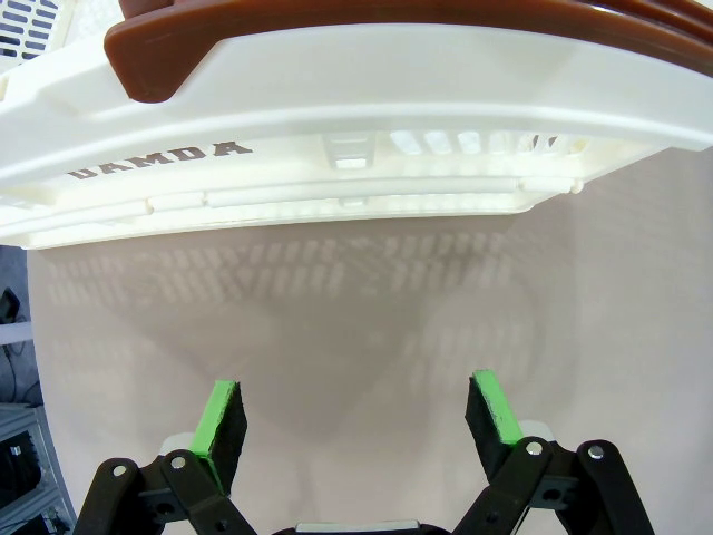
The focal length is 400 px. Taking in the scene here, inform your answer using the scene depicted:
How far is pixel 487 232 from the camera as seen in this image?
24.8 cm

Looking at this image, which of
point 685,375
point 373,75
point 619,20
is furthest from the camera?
point 685,375

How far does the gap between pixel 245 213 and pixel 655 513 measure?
0.413 m

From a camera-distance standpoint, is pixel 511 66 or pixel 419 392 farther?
pixel 419 392

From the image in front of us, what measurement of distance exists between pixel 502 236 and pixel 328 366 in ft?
0.452

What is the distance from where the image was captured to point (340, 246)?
0.249 m

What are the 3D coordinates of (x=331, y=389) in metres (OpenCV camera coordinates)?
(-0.015, 0.072, 0.247)

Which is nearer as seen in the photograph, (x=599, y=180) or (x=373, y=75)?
(x=373, y=75)

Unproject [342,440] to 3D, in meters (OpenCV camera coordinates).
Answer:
(-0.008, 0.107, 0.246)

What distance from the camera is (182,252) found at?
0.250m

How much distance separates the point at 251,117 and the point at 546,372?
0.245m

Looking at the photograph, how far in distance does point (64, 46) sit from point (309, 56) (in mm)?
353

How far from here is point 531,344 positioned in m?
0.246

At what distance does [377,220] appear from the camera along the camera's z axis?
24.9 cm

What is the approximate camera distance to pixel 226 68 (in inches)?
2.43

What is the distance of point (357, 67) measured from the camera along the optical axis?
0.213ft

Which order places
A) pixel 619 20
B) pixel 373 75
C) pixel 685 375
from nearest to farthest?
pixel 619 20 → pixel 373 75 → pixel 685 375

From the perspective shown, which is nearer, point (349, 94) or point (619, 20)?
point (619, 20)

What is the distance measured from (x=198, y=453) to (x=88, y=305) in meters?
0.218

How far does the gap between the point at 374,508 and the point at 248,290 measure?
17.0 cm

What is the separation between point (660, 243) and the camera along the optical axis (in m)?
0.245

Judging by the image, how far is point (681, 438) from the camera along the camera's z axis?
242 mm

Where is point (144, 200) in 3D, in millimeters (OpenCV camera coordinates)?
(-90, -32, 155)
